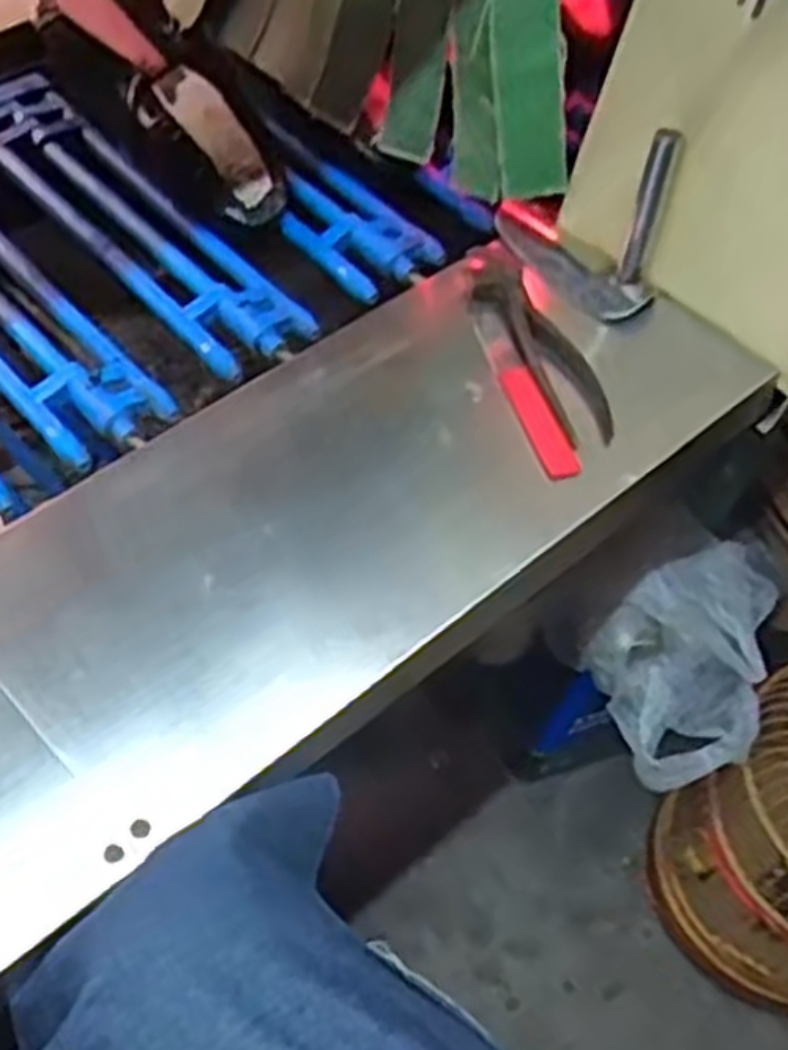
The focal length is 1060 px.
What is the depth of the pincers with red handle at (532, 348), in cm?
75.7
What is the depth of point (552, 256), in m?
0.75
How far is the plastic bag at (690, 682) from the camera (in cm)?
99.5
